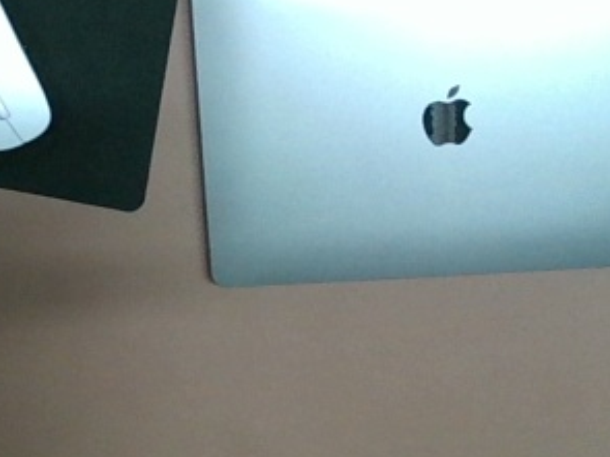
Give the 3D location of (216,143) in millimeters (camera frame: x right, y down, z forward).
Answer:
(-57, -53, 501)

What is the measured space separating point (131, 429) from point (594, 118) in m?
0.37

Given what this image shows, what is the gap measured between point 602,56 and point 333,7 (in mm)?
167

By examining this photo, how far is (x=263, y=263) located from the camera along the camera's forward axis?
0.53 metres

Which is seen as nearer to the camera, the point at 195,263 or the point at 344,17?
the point at 344,17

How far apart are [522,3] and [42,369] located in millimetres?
391

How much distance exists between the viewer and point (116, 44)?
1.587 ft

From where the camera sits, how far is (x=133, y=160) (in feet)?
1.66

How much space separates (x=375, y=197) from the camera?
0.52 m

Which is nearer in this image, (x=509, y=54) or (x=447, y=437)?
(x=509, y=54)

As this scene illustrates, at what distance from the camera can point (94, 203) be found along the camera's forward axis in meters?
0.51

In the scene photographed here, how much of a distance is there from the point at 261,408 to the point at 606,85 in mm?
306

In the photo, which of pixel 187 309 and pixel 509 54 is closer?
pixel 509 54

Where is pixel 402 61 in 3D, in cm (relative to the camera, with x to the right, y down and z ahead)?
(5.8, -10.2, 49.7)

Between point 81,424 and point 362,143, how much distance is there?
276 millimetres

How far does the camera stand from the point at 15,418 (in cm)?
54.8

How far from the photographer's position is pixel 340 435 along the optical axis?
57.2 cm

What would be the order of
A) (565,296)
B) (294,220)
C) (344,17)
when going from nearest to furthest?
(344,17) < (294,220) < (565,296)

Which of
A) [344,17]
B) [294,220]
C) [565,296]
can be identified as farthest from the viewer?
[565,296]

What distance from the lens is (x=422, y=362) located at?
0.56 m

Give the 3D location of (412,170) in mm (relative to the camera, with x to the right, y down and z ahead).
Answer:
(66, -37, 517)

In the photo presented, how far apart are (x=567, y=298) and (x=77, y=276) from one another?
0.33 m

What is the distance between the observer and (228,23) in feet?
1.58
